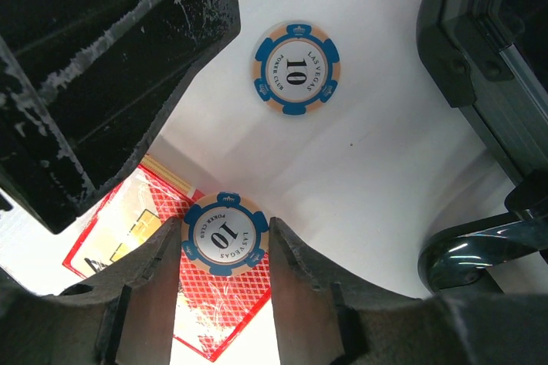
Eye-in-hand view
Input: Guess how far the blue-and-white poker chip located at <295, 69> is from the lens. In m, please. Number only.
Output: 0.152
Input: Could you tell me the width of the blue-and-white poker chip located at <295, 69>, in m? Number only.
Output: 0.039
